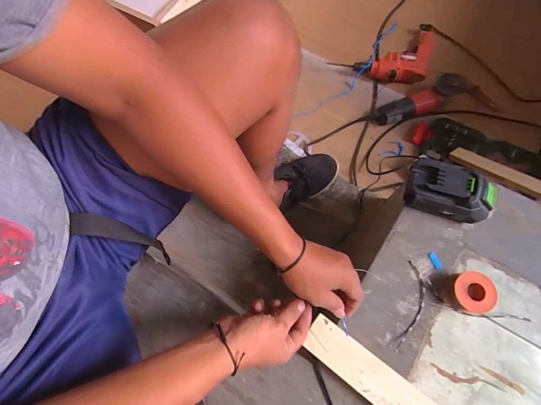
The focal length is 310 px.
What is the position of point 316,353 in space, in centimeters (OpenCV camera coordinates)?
(6.3, 20.6, 41.8)

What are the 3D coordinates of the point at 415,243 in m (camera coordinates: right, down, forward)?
(0.229, 0.065, 0.484)

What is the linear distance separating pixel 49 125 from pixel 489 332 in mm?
627

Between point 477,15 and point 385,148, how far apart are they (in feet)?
2.527

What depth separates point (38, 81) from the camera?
8.80 inches

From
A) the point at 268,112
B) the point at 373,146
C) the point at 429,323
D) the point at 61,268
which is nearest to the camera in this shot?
the point at 61,268

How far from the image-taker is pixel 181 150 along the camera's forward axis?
280mm

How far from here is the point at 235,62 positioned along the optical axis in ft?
1.042

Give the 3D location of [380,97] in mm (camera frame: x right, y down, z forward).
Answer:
(376, -357, 1043)

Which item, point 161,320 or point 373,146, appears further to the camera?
point 373,146

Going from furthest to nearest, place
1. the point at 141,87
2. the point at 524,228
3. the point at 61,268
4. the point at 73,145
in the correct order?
the point at 524,228, the point at 73,145, the point at 61,268, the point at 141,87

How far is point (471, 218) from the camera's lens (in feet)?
1.553

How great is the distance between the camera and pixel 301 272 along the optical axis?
34.2 centimetres

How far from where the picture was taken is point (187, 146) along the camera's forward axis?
0.277 meters

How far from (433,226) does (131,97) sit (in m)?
0.465

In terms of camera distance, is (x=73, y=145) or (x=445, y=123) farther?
(x=445, y=123)

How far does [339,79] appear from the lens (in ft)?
3.463

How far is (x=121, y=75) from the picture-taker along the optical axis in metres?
0.237

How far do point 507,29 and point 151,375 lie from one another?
1601mm

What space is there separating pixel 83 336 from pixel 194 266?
365 millimetres

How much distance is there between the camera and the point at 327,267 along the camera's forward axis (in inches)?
14.02

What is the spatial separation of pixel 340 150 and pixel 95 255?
2.498 ft

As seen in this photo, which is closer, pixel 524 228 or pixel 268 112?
pixel 268 112
